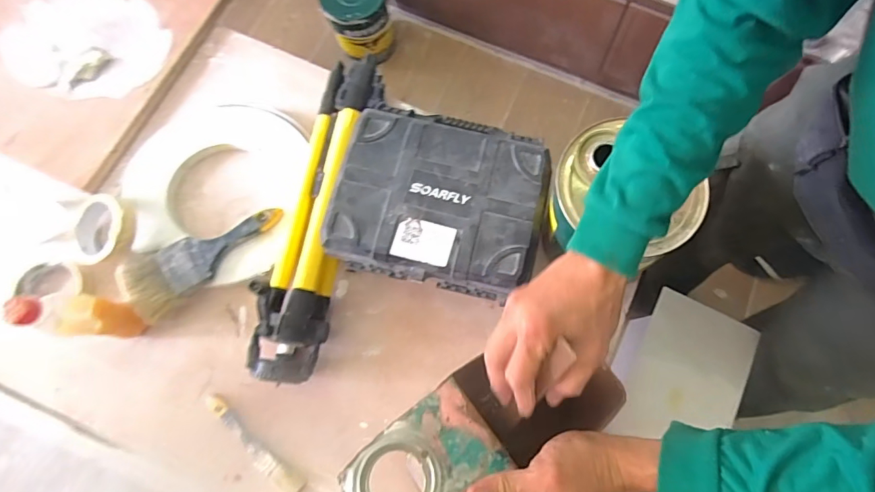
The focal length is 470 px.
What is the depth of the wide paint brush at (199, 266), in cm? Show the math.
Edge pixels: (137, 316), (282, 209)
Real span parallel to the image plane ≈ 25.2 cm
Span in pixels = √((282 - 137)² + (316 - 209)²) = 180 px
Distance from the camera = focal length × real span / span in pixels = 470 × 25.2 / 180 = 65.8 cm
